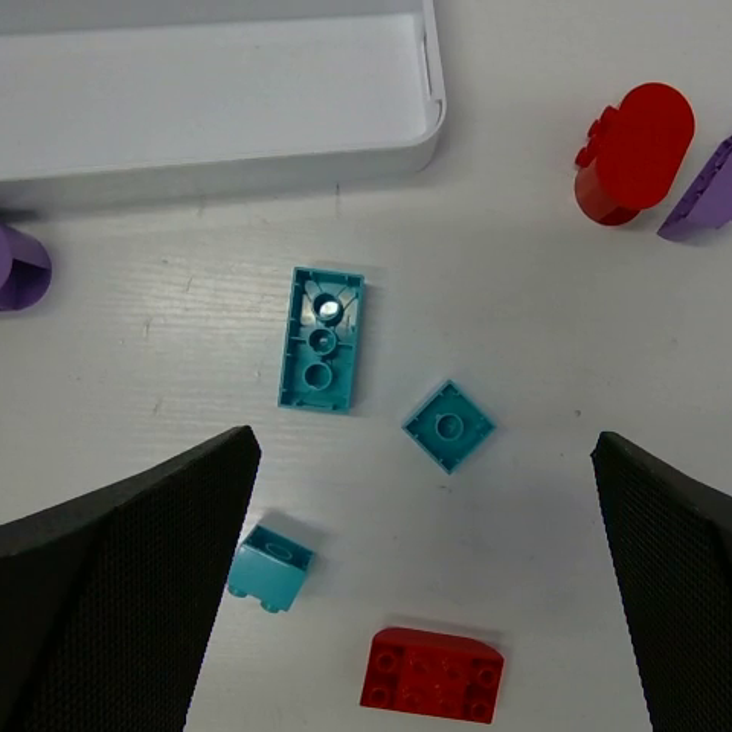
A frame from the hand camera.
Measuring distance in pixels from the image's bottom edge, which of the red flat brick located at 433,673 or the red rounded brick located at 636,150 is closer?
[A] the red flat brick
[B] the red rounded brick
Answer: A
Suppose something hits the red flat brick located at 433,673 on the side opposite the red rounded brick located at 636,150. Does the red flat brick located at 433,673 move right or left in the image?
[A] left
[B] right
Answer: B
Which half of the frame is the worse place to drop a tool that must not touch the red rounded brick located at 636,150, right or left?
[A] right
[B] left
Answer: A
